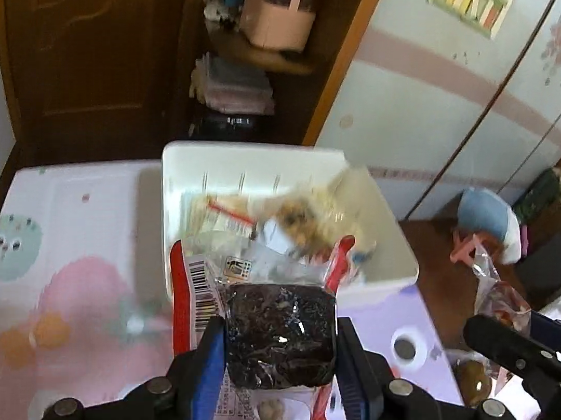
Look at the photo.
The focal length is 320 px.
**Question:** How wide does the hand have to open to take the dark snack packet at column 281, row 329?
Options: 3.8cm | 0.5cm | 1.9cm | 1.0cm
**Answer:** 3.8cm

**Question:** Please report the distance between the lens and the dark snack packet at column 281, row 329.
Options: 3.9cm | 2.4cm | 10.7cm | 6.5cm
**Answer:** 10.7cm

